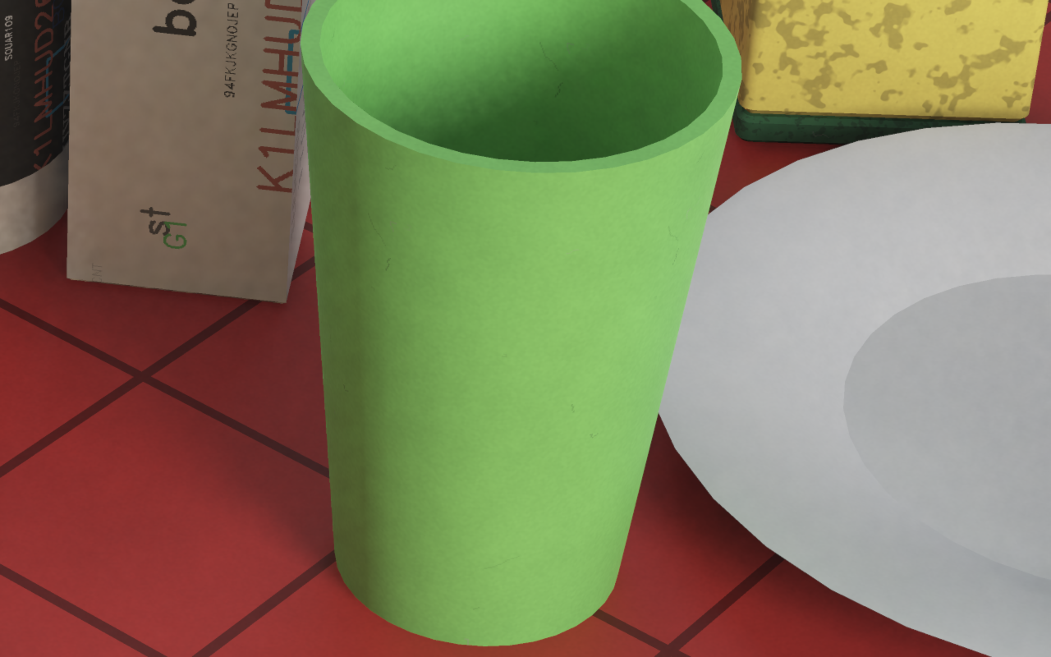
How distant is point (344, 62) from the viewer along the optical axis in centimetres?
67.3

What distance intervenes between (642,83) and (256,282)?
4.39 inches

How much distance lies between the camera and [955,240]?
0.791 m

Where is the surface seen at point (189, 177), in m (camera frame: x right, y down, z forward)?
(-0.060, -0.027, 0.756)

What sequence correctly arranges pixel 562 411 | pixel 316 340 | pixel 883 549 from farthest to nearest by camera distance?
pixel 316 340 → pixel 883 549 → pixel 562 411

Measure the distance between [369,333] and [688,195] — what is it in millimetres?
55

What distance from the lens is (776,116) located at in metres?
0.825

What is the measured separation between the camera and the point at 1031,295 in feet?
2.575

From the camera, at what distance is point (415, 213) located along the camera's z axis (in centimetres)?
64.0

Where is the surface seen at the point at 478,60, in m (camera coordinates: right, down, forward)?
(-0.008, -0.044, 0.692)

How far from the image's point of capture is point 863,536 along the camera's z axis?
27.93 inches

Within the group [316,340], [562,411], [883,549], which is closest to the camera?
[562,411]

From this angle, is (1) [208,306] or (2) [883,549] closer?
(2) [883,549]

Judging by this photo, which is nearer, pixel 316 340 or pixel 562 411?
pixel 562 411

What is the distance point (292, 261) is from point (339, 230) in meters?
0.120

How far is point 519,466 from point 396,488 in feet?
0.073

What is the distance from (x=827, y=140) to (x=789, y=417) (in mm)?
105

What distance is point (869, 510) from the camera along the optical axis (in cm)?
71.9

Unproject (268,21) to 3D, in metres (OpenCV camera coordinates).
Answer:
(-0.045, -0.054, 0.736)

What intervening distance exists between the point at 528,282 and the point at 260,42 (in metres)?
0.114

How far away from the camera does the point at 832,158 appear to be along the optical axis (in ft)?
2.622

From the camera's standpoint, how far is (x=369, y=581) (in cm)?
69.7
